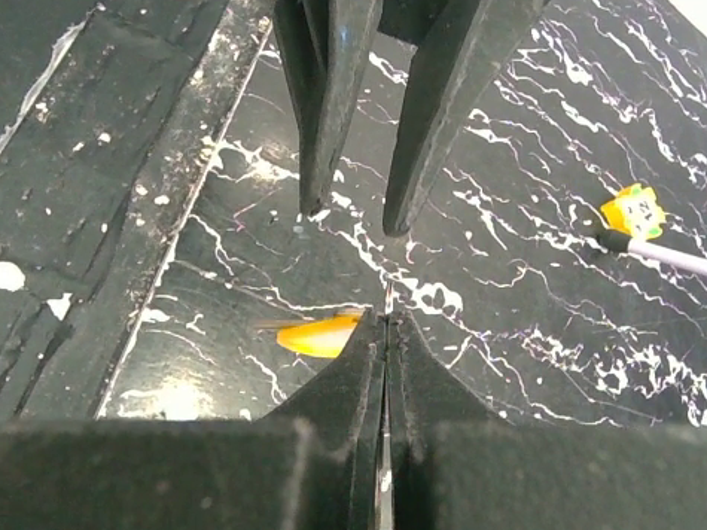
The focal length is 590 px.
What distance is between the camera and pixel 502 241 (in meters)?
0.464

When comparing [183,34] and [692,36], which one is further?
[692,36]

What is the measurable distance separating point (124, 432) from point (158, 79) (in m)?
0.362

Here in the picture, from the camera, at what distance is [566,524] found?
0.029 m

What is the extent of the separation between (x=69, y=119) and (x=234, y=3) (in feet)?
0.468

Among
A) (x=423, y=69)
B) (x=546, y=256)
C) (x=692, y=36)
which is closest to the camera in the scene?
(x=423, y=69)

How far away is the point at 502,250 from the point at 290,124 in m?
0.194

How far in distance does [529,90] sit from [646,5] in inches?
11.88

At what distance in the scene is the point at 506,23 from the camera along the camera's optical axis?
151mm

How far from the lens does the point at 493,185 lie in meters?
0.475

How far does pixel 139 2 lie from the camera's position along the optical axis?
1.185 feet

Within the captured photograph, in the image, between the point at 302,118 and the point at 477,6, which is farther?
the point at 302,118

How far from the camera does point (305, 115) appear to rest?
174mm

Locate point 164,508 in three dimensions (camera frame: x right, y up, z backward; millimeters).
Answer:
(-10, -13, -31)

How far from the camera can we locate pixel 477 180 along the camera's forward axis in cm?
46.7

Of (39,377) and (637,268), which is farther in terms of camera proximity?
(637,268)

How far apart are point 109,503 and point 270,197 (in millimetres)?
348

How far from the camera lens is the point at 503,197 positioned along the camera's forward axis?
18.82 inches

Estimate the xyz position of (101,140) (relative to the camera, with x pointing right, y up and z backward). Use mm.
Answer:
(-140, 70, -333)

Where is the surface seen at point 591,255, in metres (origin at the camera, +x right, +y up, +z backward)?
(0.217, 0.009, -0.518)

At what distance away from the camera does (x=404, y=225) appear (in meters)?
0.172

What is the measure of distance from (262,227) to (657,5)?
24.97 inches

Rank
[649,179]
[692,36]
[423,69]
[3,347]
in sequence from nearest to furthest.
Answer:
[423,69] < [3,347] < [649,179] < [692,36]
